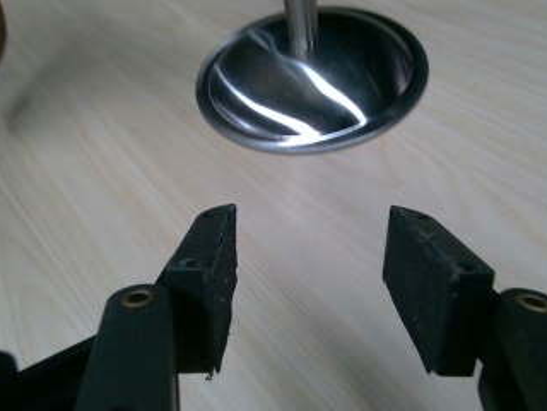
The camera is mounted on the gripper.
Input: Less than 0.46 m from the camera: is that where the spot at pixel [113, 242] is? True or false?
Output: True
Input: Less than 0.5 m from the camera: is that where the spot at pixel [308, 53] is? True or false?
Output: True
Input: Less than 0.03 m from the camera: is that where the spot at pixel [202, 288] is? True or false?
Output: False
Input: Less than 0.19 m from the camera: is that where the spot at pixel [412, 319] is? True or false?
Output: True
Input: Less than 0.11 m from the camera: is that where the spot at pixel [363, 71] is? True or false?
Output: False
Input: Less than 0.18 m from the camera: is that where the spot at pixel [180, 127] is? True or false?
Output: False
